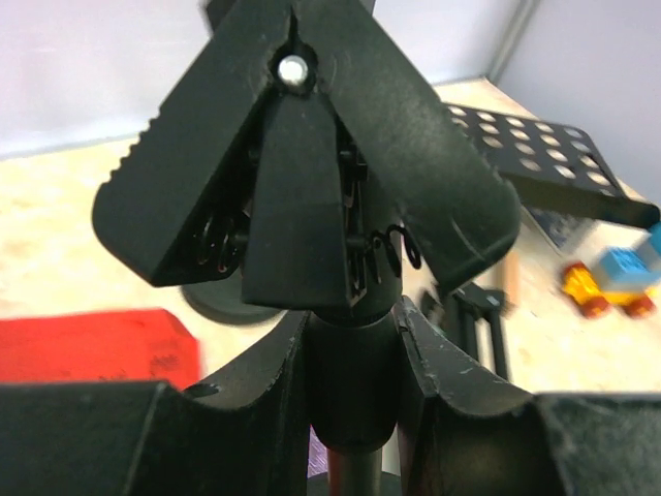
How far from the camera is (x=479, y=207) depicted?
6.1 centimetres

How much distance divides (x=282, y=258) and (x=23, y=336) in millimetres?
344

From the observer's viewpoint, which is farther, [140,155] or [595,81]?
[595,81]

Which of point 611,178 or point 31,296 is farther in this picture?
point 611,178

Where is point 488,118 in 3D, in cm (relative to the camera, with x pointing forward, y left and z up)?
(63.4, -22.9, 18.8)

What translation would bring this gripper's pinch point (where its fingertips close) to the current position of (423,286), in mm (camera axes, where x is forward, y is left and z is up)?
(295, -86, -20)

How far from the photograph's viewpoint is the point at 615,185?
1.710 ft

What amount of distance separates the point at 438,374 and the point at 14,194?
471 mm

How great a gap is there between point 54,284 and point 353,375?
354 mm

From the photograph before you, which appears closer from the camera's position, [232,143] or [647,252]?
[232,143]

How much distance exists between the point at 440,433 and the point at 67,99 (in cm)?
53.9

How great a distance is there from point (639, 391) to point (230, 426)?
0.505m

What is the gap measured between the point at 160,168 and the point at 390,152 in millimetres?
35

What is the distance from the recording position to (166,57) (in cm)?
50.7

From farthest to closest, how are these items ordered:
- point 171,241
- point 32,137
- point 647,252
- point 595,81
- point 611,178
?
1. point 595,81
2. point 611,178
3. point 32,137
4. point 647,252
5. point 171,241

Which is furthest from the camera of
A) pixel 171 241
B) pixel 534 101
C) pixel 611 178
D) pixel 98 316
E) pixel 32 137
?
pixel 534 101

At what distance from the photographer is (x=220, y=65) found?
71 mm

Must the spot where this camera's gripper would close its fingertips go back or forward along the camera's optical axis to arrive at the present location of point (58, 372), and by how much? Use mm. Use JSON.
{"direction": "forward", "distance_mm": 171}

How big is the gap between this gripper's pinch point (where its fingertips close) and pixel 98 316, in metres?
0.275

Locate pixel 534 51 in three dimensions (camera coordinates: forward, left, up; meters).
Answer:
(0.802, -0.379, 0.366)

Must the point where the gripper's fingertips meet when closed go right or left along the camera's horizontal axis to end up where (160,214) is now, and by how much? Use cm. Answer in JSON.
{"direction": "left", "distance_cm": 3.4}

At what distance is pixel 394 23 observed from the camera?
2.162ft

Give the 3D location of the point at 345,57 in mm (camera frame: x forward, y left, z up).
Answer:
(67, -2, 29)

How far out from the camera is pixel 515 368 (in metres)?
0.408

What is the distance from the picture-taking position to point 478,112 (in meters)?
0.647

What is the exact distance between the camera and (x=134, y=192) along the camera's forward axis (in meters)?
0.069

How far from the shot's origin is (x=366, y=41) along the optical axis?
6.7cm
